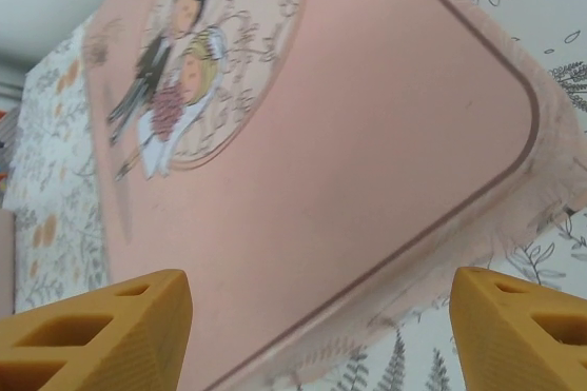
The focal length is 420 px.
What planar nudge makes the fingers point straight at the pink box at (336, 140)? A rough figure will do. Answer: 4 millimeters to the right; 22 millimeters up
Range to the pink box at (336, 140)? A rough figure will do. Answer: 113 millimeters
